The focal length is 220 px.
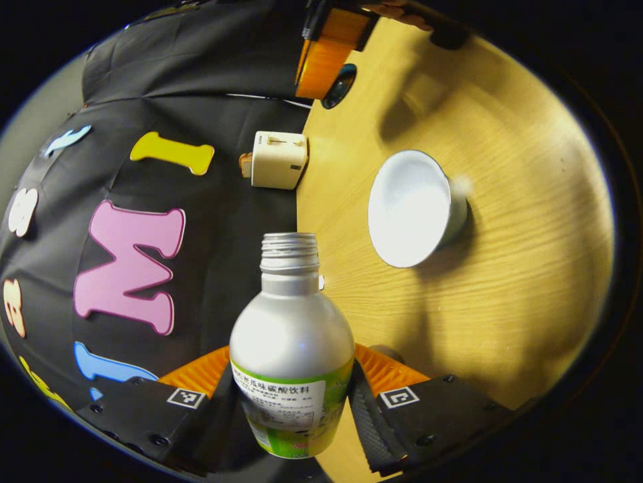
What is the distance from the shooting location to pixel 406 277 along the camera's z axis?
0.219 m

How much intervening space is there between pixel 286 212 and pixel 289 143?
0.886 feet

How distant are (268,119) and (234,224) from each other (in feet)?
1.941

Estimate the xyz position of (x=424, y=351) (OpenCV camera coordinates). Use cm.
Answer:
(10.5, 11.9, 16.5)

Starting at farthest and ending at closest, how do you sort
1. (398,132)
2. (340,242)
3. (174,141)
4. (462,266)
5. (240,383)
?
(174,141)
(340,242)
(398,132)
(462,266)
(240,383)

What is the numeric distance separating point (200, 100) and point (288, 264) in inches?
42.31

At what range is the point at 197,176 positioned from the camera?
1.962ft

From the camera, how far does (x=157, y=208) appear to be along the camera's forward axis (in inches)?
19.12

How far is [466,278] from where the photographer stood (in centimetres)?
14.3

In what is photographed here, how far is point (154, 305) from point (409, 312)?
54.5cm

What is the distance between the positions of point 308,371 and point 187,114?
106.9 centimetres

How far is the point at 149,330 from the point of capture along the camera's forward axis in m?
0.355

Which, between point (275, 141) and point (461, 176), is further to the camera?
point (275, 141)

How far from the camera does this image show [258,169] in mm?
635

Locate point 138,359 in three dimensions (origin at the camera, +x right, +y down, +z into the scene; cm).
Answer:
(-43.9, 33.6, 30.2)

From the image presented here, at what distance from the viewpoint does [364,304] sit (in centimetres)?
28.9

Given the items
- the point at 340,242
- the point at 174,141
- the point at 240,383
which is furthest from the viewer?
the point at 174,141

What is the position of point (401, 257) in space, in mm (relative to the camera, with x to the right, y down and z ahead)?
(57, 12, 145)

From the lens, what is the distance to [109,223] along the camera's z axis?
385 mm

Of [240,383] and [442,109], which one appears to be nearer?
[240,383]

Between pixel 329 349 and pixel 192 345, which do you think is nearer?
pixel 329 349

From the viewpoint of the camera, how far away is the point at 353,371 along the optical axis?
0.096 metres

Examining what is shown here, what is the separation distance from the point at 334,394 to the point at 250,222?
61.6cm
